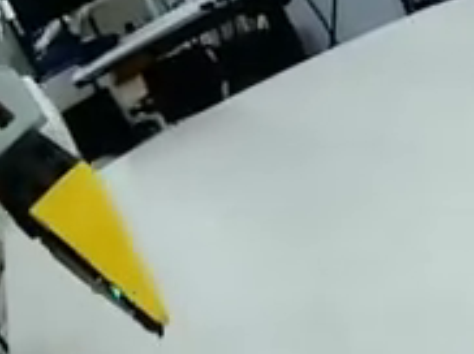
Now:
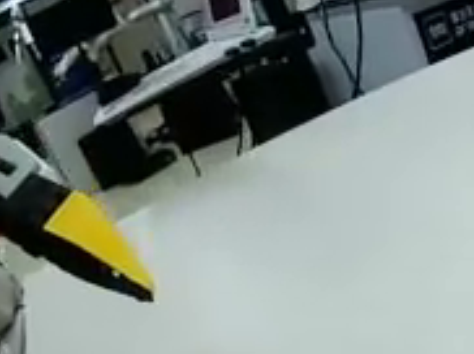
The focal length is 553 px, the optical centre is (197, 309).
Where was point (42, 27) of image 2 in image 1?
[24, 3]
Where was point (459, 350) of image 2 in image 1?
[425, 252]
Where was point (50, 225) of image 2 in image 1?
moved
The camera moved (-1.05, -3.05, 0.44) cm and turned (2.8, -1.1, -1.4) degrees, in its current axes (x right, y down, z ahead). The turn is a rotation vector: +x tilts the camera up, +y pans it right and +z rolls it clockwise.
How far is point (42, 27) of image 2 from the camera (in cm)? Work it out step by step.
In image 1: (24, 3)
Lens distortion: too large to triangulate
Depth ≈ 310.8 cm
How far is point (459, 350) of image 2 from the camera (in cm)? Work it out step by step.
In image 1: (425, 252)
Lens distortion: too large to triangulate
Depth ≈ 23.2 cm
